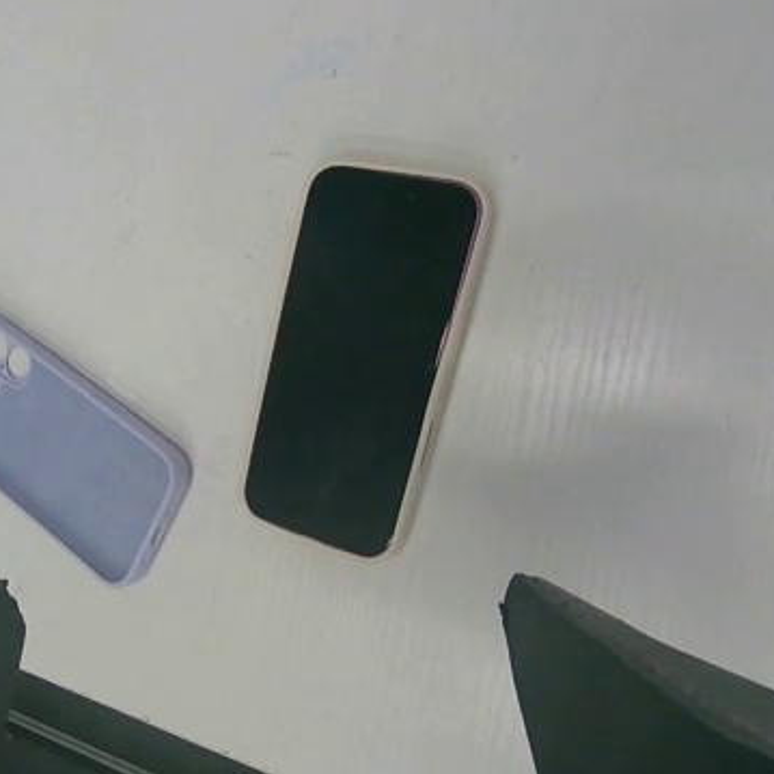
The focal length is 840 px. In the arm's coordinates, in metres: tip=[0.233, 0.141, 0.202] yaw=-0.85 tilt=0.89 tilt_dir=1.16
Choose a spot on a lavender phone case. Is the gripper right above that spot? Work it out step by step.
Lavender phone case: at (44, 434)
Spot straight below the gripper: (502, 497)
Offset right in the image ~ -0.227 m
Offset up in the image ~ 0.021 m
Image right, in the arm's axes = (cos(yaw), sin(yaw)) = (cos(-0.85), sin(-0.85)) = (0.660, -0.751)
Image up, in the arm's axes = (-sin(yaw), cos(yaw)) = (0.751, 0.660)
Move = offset right * image right + offset up * image up = -0.227 * (0.660, -0.751) + 0.021 * (0.751, 0.660) = (-0.134, 0.184) m
Target = tip + move = (0.233, 0.141) + (-0.134, 0.184) = (0.099, 0.325) m
Length of the move = sqrt((-0.134)**2 + 0.184**2) = 0.228 m
Lined up (within 0.02 m)? 0.228 >= 0.02, so no
